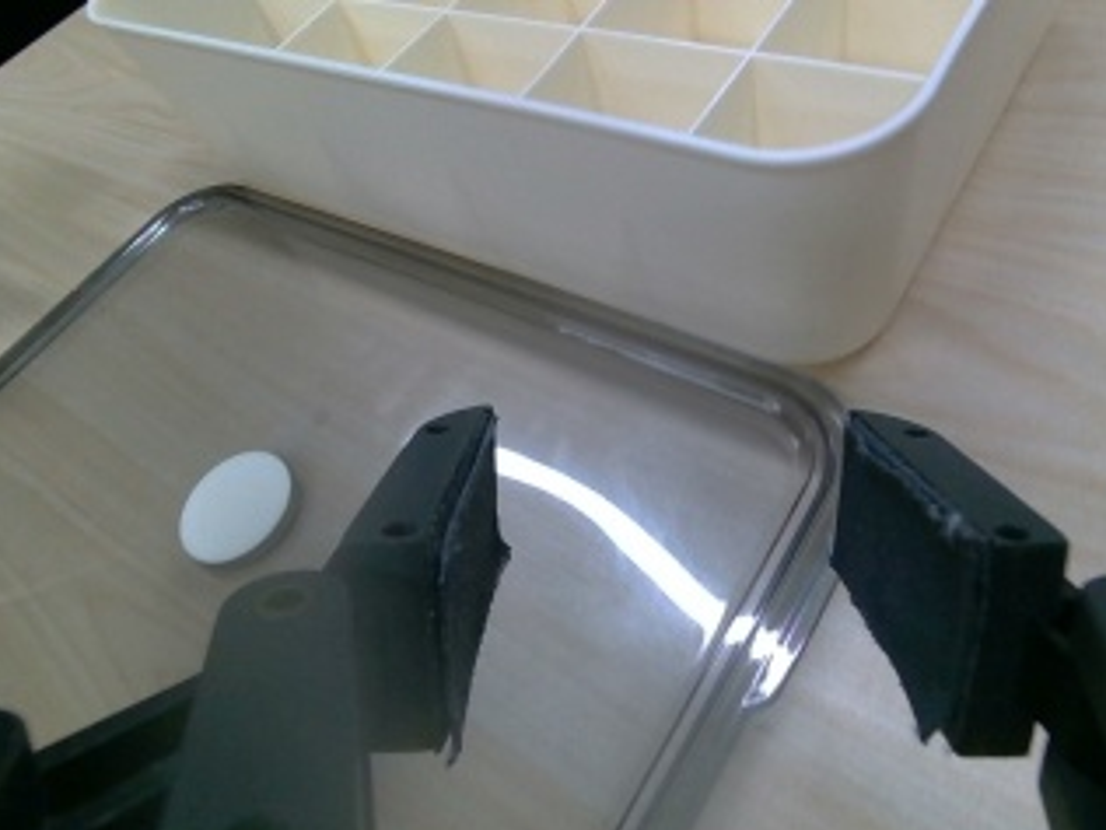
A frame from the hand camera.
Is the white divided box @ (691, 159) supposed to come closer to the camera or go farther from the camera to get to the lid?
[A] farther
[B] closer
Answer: [A]
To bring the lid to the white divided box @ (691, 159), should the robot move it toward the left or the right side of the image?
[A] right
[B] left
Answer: [A]
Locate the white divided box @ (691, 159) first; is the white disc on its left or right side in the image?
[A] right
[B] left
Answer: [B]
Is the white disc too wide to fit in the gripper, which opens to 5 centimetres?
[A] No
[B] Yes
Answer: [A]
